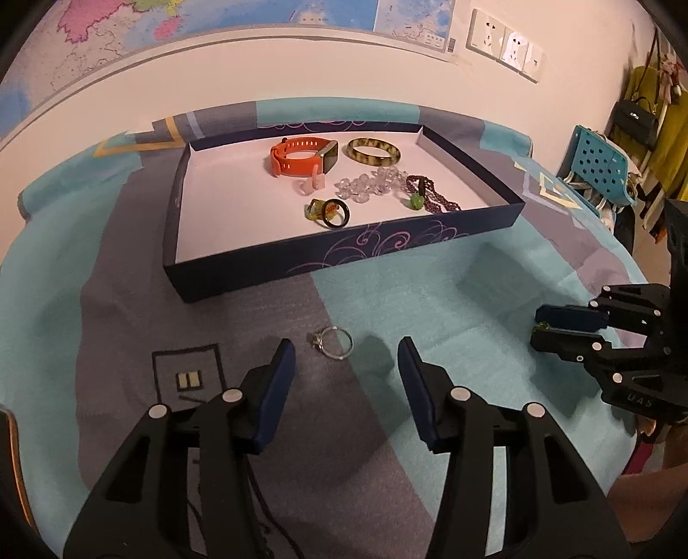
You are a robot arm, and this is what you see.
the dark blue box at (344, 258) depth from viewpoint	16.5 centimetres
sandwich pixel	Not visible
